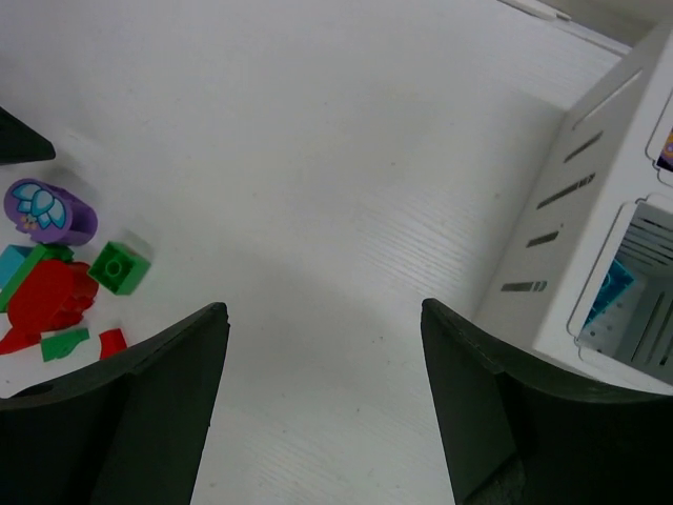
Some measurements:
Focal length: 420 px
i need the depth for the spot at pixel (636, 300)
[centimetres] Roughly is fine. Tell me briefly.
It's 29 cm away.

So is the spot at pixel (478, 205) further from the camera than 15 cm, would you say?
Yes

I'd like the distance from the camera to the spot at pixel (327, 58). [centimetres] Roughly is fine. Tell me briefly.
35 cm.

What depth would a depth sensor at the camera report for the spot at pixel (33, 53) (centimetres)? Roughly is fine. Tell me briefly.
I'd say 37 cm.

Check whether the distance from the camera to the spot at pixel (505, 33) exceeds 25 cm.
Yes

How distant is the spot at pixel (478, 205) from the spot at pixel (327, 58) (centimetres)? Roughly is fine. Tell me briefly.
Around 18 cm.

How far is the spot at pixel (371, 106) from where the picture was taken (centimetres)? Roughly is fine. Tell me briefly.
Its depth is about 34 cm.

